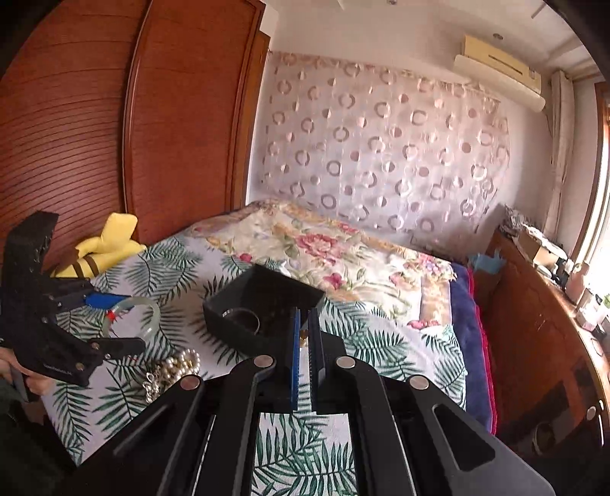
Query: How far is it from the spot at [451, 356] over to the spot at [340, 254]?
a) 88.0 cm
b) 184.1 cm
Result: a)
Query: Where along the depth axis is the spot at [457, 325], counting from the camera?
a) 80.7 cm
b) 43.2 cm
Result: a)
Query: i need the depth for the spot at [451, 356]
a) 61.5 cm
b) 118.2 cm
c) 16.6 cm
d) 32.0 cm
Result: d)
Query: How far off is the spot at [381, 362] from whoever took this picture?
a) 30.9 cm
b) 18.6 cm
Result: a)
Query: how much farther is the spot at [336, 135] compared to the spot at [241, 379]
a) 180.7 cm
b) 292.0 cm
Result: a)
Query: distance from camera to the spot at [290, 169]?
a) 918.3 cm
b) 446.8 cm
c) 105.8 cm
d) 217.4 cm
Result: d)
